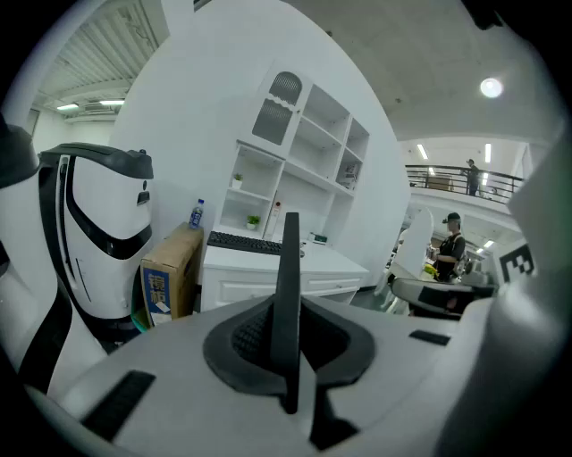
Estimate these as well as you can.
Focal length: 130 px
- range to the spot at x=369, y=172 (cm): 140.5
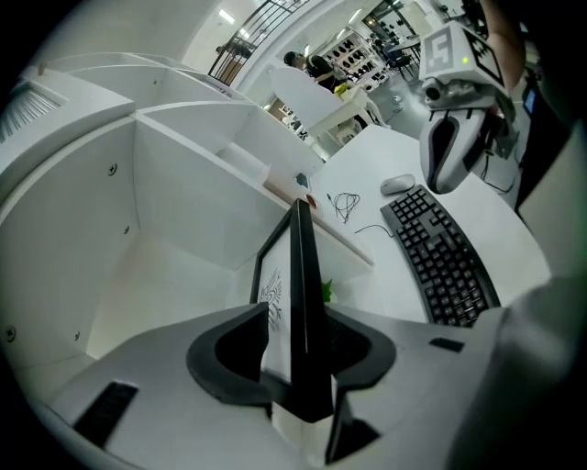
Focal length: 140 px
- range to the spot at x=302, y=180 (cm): 78.2
